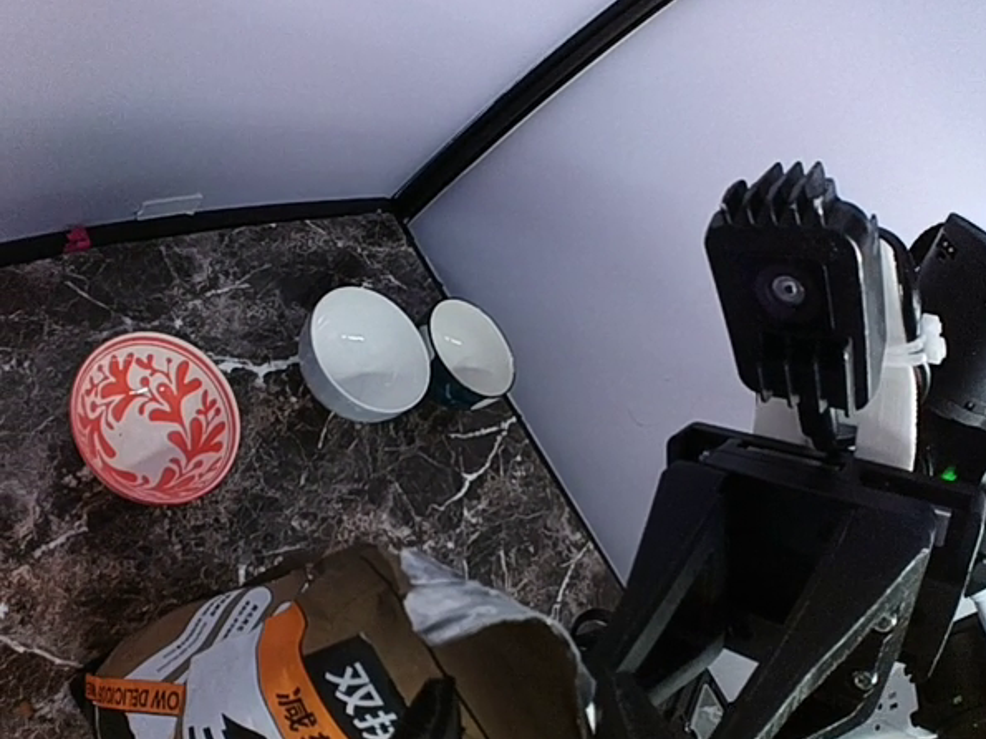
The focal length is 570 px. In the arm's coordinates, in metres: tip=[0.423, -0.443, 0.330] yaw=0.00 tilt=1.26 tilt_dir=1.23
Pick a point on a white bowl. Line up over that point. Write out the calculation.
White bowl: at (362, 353)
Where the gripper would land: (159, 720)
Gap right in the image ~ 0.075 m
Gap up in the image ~ 0.325 m
Image right, in the arm's axes = (cos(yaw), sin(yaw)) = (cos(0.00), sin(0.00)) = (1.000, 0.000)
Image up, in the arm's axes = (-sin(yaw), cos(yaw)) = (0.000, 1.000)
Move = gap right * image right + gap up * image up = 0.075 * (1.000, 0.000) + 0.325 * (0.000, 1.000) = (0.075, 0.325) m
New position = tip + move = (0.423, -0.443) + (0.075, 0.325) = (0.498, -0.118) m
Length of the move = sqrt(0.075**2 + 0.325**2) = 0.334 m
Lined up before the move (within 0.02 m)? 0.334 >= 0.02, so no
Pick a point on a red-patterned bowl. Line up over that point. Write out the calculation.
Red-patterned bowl: at (153, 406)
Where the gripper would land: (159, 720)
Gap right in the image ~ -0.067 m
Gap up in the image ~ 0.194 m
Image right, in the arm's axes = (cos(yaw), sin(yaw)) = (cos(0.00), sin(0.00)) = (1.000, 0.000)
Image up, in the arm's axes = (-sin(yaw), cos(yaw)) = (0.000, 1.000)
Move = gap right * image right + gap up * image up = -0.067 * (1.000, 0.000) + 0.194 * (0.000, 1.000) = (-0.067, 0.194) m
New position = tip + move = (0.423, -0.443) + (-0.067, 0.194) = (0.356, -0.249) m
Length of the move = sqrt((-0.067)**2 + 0.194**2) = 0.205 m
Lined up before the move (within 0.02 m)? 0.205 >= 0.02, so no
